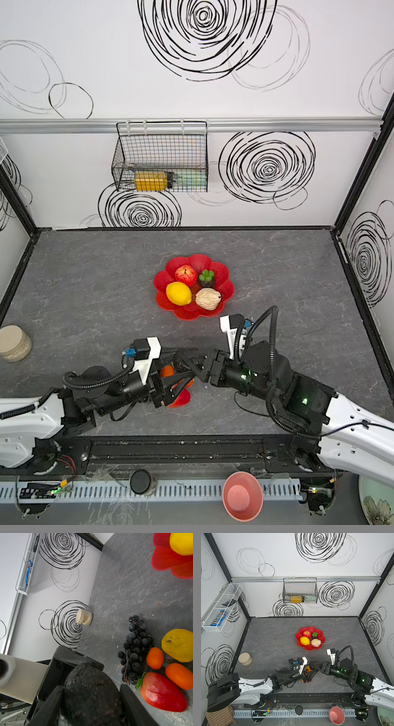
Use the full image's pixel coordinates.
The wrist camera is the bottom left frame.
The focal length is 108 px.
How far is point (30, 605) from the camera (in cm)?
63.6
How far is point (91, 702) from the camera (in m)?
0.07
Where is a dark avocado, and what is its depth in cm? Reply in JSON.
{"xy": [91, 691], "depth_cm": 7.3}
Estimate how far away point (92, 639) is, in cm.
55.7
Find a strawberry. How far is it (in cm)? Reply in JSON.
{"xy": [162, 693], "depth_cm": 19.2}
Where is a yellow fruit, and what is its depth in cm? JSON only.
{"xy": [181, 645], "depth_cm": 17.9}
